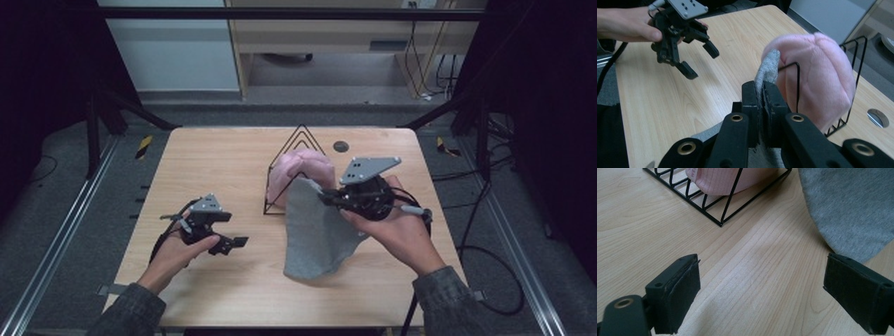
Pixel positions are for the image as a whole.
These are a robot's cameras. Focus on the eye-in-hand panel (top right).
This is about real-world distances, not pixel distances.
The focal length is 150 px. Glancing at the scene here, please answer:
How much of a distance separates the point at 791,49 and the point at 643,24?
0.250 m

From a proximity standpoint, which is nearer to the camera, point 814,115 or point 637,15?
point 814,115

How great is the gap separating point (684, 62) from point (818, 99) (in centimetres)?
22.7

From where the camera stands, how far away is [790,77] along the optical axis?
212mm

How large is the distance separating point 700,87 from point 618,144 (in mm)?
195

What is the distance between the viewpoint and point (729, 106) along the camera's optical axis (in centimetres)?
34.8

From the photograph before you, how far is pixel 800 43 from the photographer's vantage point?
0.182m

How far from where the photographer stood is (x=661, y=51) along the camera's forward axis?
0.843 feet

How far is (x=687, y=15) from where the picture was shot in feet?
0.822

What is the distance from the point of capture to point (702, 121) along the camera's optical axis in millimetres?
321

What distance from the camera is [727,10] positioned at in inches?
63.66

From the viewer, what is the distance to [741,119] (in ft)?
0.224

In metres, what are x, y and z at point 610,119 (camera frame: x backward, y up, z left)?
(-0.325, -0.076, 0.289)

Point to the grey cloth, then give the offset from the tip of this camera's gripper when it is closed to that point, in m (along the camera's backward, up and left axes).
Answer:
[768,71], offset (-0.001, 0.016, -0.008)

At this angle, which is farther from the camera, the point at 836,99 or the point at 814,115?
the point at 814,115

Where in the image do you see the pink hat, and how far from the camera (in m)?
[817, 76], 0.182 m

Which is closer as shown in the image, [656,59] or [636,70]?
[636,70]

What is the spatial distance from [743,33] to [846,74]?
0.397m

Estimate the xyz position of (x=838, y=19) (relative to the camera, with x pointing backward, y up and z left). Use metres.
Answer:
(-1.303, 0.559, -0.804)
